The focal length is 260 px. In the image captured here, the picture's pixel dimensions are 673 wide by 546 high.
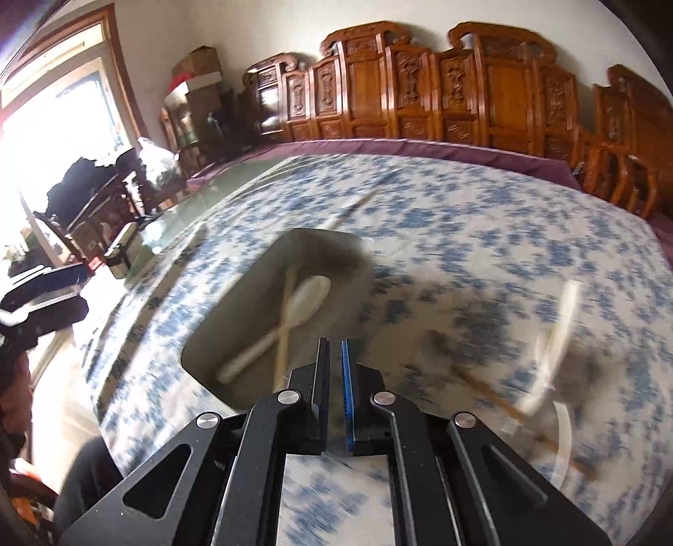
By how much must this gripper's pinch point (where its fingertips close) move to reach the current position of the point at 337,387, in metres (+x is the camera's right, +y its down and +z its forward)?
(0.001, 0.049, 0.071)

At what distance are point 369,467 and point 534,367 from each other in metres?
0.172

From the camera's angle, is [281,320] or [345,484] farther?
[281,320]

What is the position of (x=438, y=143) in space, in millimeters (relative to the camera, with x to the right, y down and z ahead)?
(461, -623, 968)

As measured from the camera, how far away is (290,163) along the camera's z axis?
69.7 centimetres

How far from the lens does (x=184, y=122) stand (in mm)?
1399

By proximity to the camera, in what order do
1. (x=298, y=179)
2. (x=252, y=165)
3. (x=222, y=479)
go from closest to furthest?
(x=222, y=479) < (x=298, y=179) < (x=252, y=165)

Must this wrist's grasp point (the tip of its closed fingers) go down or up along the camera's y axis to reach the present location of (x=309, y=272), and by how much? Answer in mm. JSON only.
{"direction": "up", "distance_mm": 51}

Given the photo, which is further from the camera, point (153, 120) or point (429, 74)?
point (153, 120)

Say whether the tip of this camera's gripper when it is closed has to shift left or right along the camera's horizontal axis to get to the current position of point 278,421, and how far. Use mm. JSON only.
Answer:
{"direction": "left", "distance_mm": 18}

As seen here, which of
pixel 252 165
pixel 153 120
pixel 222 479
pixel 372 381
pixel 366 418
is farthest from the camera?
pixel 153 120

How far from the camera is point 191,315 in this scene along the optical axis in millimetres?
321

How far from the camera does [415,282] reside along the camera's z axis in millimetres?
286

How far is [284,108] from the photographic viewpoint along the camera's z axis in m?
1.367

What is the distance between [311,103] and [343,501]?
1.664m

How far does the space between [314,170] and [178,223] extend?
398 millimetres

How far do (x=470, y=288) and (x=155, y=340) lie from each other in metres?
0.414

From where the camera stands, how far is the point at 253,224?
0.467 metres

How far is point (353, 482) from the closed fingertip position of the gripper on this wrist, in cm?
11.7

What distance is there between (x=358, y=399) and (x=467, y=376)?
0.161 metres

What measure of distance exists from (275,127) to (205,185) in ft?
3.201

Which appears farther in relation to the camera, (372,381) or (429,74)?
(429,74)

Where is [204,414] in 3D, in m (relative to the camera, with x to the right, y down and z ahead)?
(-0.042, 0.042, 0.068)

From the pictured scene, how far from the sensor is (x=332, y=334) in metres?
0.228

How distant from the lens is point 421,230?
35.1 cm

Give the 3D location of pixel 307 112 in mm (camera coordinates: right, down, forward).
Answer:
(-163, -1026, 1302)

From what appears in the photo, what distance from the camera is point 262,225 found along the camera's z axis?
456mm
